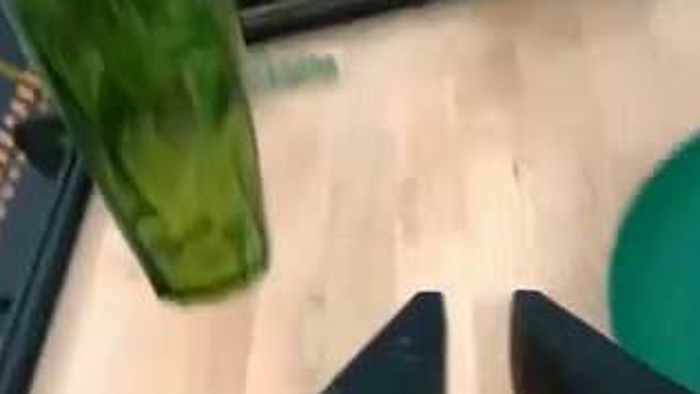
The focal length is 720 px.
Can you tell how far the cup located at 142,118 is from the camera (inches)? approximately 11.7 in
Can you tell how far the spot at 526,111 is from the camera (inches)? approximately 19.4 in
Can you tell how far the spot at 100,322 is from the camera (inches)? approximately 19.9 in
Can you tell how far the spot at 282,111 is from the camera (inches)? approximately 22.7 in
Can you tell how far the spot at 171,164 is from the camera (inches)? approximately 12.4 in
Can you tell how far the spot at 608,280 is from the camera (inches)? approximately 14.1 in
